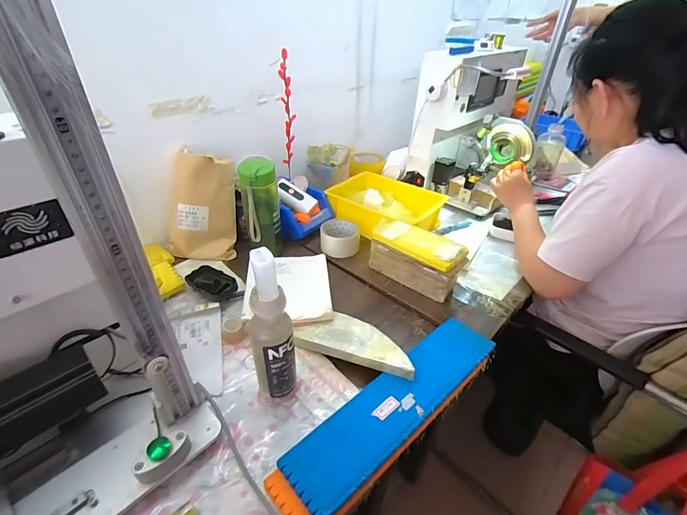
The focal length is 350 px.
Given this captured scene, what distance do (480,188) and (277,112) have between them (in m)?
0.53

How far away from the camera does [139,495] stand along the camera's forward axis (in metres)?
0.36

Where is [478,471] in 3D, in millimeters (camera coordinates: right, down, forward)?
(383, 608, 1004)

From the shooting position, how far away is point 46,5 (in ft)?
0.66

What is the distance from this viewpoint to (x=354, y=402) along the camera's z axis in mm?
457

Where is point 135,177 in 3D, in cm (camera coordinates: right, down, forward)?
(-39.0, -14.9, 65.2)

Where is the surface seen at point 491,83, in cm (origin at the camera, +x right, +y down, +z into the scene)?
(35.6, -41.9, 86.4)

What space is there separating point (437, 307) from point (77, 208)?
529mm

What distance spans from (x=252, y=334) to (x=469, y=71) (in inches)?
27.76

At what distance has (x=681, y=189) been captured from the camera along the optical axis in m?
0.51

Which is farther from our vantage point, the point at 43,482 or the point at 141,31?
the point at 141,31

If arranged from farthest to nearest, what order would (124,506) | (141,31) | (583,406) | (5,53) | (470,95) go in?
(470,95), (583,406), (141,31), (124,506), (5,53)

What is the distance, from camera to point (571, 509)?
725 mm

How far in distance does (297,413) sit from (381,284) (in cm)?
29.2

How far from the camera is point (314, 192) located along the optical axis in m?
0.83

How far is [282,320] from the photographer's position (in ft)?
1.32

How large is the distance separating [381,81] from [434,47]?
25.2 cm

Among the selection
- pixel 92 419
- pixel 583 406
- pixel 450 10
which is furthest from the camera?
pixel 450 10

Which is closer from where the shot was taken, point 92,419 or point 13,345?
point 13,345

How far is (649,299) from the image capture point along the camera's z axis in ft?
1.92

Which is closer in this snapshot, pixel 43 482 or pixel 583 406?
pixel 43 482

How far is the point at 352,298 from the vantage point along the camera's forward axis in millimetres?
627

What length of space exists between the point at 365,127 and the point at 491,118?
34.1cm
